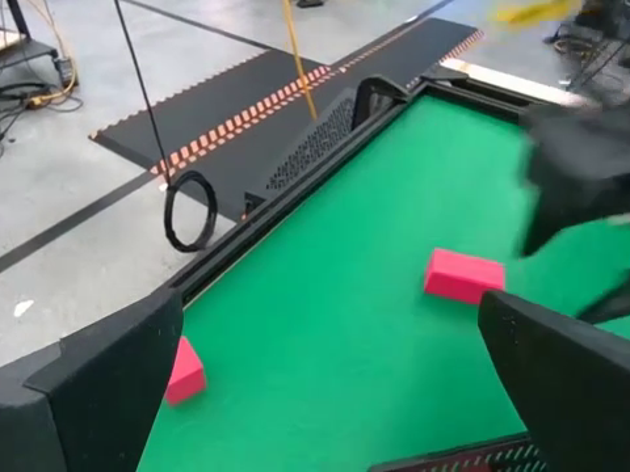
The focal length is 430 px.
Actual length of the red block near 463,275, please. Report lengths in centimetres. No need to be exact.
6 cm

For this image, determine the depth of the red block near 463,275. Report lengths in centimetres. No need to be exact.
36 cm

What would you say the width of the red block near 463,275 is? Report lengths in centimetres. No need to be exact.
4 cm

